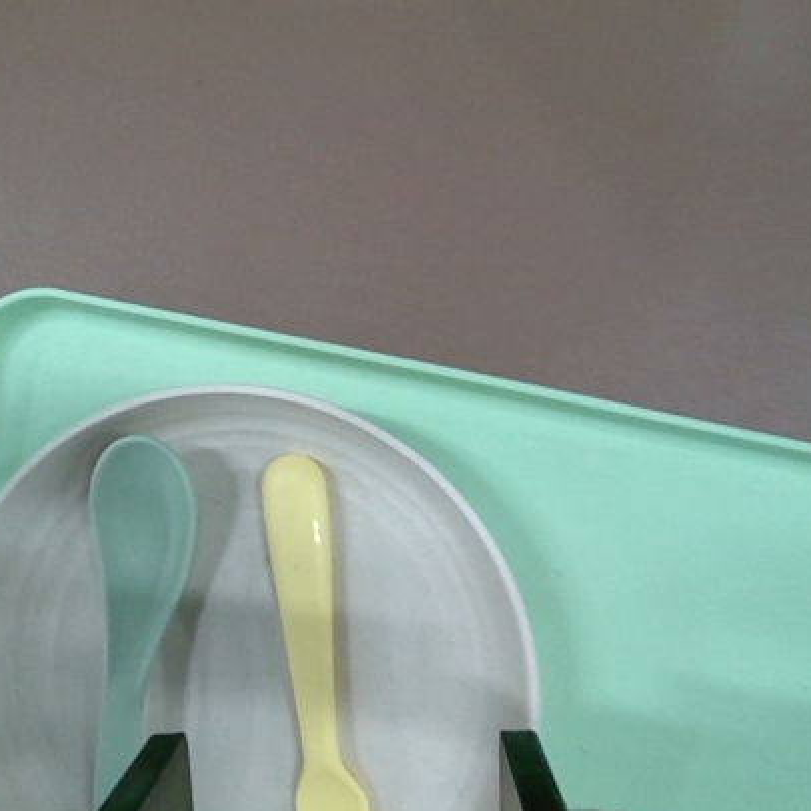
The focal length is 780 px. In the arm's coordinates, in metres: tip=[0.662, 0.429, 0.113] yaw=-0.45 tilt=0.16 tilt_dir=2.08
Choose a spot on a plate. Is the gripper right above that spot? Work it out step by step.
Plate: at (437, 671)
Where the gripper would land: (401, 651)
Offset right in the image ~ 0.012 m
Offset up in the image ~ -0.006 m
Image right, in the arm's axes = (cos(yaw), sin(yaw)) = (cos(-0.45), sin(-0.45)) = (0.900, -0.435)
Image up, in the arm's axes = (-sin(yaw), cos(yaw)) = (0.435, 0.900)
Move = offset right * image right + offset up * image up = 0.012 * (0.900, -0.435) + (-0.006) * (0.435, 0.900) = (0.008, -0.011) m
New position = tip + move = (0.662, 0.429) + (0.008, -0.011) = (0.670, 0.418) m
Distance to move = sqrt(0.008**2 + (-0.011)**2) = 0.014 m
Lined up (within 0.02 m)? 0.014 < 0.02, so yes
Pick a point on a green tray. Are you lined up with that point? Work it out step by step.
Green tray: at (783, 625)
Where the gripper would land: (401, 651)
Offset right in the image ~ 0.125 m
Offset up in the image ~ 0.009 m
Image right, in the arm's axes = (cos(yaw), sin(yaw)) = (cos(-0.45), sin(-0.45)) = (0.900, -0.435)
Image up, in the arm's axes = (-sin(yaw), cos(yaw)) = (0.435, 0.900)
Move = offset right * image right + offset up * image up = 0.125 * (0.900, -0.435) + 0.009 * (0.435, 0.900) = (0.116, -0.046) m
New position = tip + move = (0.662, 0.429) + (0.116, -0.046) = (0.778, 0.383) m
Distance to move = sqrt(0.116**2 + (-0.046)**2) = 0.125 m
Lined up (within 0.02 m)? 0.125 >= 0.02, so no
